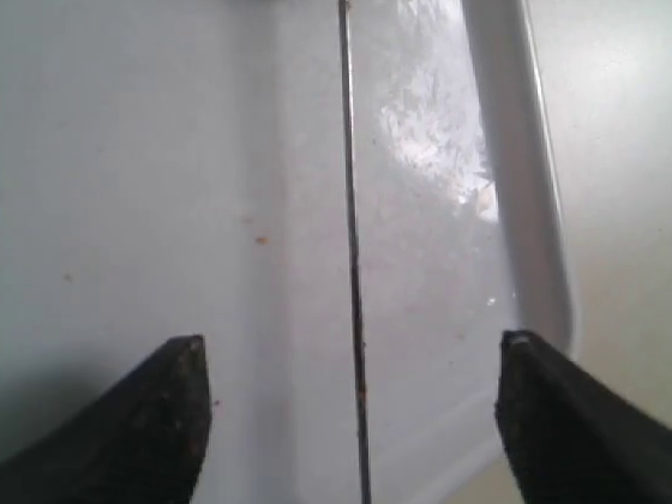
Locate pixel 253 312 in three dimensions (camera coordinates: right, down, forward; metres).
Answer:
(-0.020, 0.014, 0.142)

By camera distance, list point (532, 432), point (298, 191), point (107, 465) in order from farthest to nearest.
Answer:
1. point (298, 191)
2. point (532, 432)
3. point (107, 465)

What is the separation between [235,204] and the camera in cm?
13.8

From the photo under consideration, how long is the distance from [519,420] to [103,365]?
8.2 cm

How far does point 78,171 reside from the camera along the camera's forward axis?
118 millimetres

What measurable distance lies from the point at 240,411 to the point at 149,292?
3.7 centimetres

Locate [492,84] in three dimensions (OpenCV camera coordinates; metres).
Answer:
(0.049, -0.053, 0.183)

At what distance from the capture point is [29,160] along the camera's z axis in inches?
4.46

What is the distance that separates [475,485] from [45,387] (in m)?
0.132

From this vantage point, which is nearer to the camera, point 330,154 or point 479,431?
point 330,154

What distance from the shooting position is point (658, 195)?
0.244 meters

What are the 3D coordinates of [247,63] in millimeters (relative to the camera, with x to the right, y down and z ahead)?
(-21, -44, 137)

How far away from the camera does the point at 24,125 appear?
11.2 cm

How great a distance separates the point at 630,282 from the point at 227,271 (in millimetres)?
173

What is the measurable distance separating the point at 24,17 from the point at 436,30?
0.351 feet

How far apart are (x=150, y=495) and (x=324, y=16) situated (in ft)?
0.373

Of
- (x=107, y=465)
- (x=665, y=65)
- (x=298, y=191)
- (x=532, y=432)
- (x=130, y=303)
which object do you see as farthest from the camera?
(x=665, y=65)

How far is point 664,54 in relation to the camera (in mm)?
241

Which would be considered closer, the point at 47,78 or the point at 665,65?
the point at 47,78

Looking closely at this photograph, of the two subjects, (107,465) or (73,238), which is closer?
(107,465)

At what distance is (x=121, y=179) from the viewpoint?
0.403 feet

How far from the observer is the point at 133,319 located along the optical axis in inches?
4.99

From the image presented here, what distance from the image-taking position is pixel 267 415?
0.480ft
